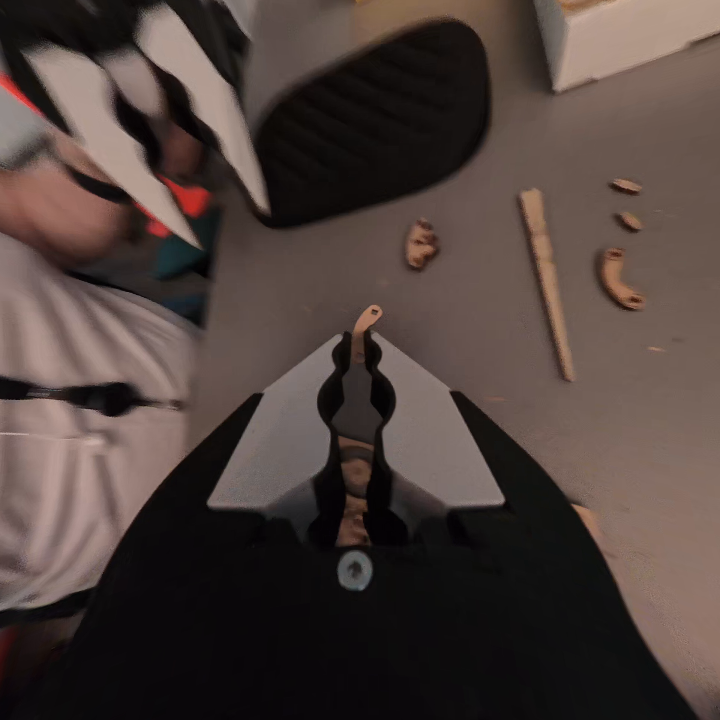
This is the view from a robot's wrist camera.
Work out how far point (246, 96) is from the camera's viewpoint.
The camera is 11.9 in from point (246, 96).
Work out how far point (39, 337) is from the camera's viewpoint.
The camera is 10.1 in from point (39, 337).
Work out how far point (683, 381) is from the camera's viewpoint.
The camera is 4.7 in from point (683, 381).
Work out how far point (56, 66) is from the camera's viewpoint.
The camera is 5.6 in from point (56, 66).
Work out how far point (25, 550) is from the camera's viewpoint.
The camera is 9.8 in from point (25, 550).
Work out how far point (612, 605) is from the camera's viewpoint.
The camera is 1.9 in from point (612, 605).
